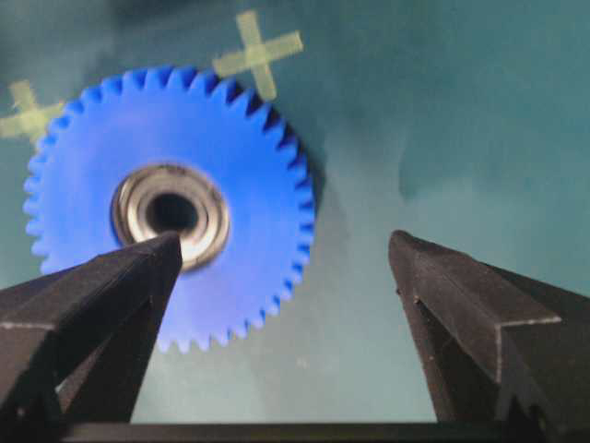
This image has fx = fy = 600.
Input: What depth would a depth sensor at the camera report for the surface at x=249, y=352?
Output: Approx. 20.8 cm.
Input: Need the farther of the surface at x=343, y=354 and the surface at x=49, y=177 from the camera.
Output: The surface at x=343, y=354.
Input: Quick one: the surface at x=135, y=119 or the surface at x=399, y=225, which is farther out from the camera?
Output: The surface at x=399, y=225.
Input: Estimate how far from the lens the surface at x=143, y=112 is.
Output: Approx. 16.4 cm.
Input: From this vantage point, how far off is the surface at x=380, y=177?
Output: Approx. 18.7 cm.
Input: The surface at x=135, y=119 to the surface at x=399, y=225, how far?
Output: Approx. 8.7 cm.
Input: Tell me how far it is between the surface at x=49, y=177 and the surface at x=380, y=177.
Output: Approx. 9.8 cm.
